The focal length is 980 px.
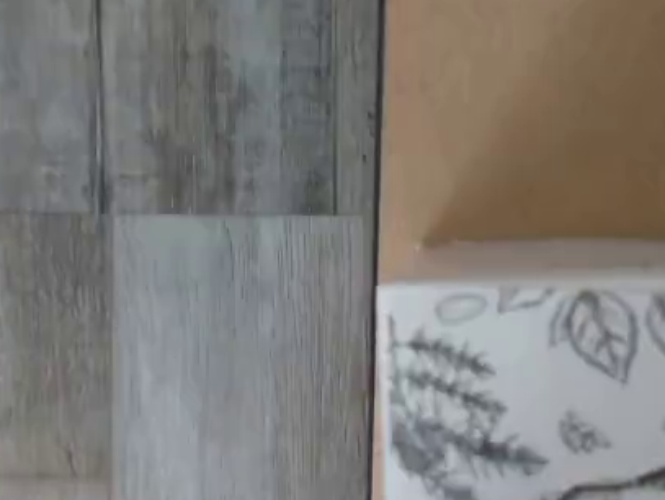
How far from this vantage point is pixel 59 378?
0.366 metres

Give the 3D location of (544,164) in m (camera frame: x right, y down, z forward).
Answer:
(0.061, -0.025, 0.282)

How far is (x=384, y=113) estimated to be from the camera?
0.287 m

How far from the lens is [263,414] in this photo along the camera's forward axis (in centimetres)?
36.3

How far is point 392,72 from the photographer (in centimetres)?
28.6

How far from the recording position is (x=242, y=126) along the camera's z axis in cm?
36.1

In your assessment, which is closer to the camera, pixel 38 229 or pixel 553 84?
pixel 553 84

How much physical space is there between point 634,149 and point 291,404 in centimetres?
15.6

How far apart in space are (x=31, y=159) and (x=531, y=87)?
187 millimetres

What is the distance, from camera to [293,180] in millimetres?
360

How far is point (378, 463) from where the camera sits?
0.291 m

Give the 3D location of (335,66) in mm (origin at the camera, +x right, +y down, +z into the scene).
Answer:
(1, -67, 359)

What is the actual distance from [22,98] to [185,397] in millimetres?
124

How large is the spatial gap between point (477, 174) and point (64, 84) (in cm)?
16.6

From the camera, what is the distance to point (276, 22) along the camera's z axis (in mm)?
359

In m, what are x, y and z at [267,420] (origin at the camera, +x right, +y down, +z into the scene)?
(-0.024, 0.062, 0.363)

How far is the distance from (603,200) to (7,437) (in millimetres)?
230

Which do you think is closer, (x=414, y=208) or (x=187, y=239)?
(x=414, y=208)

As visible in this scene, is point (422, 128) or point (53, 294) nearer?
point (422, 128)

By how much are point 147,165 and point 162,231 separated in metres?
0.025

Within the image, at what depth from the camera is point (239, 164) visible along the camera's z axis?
36.1 cm
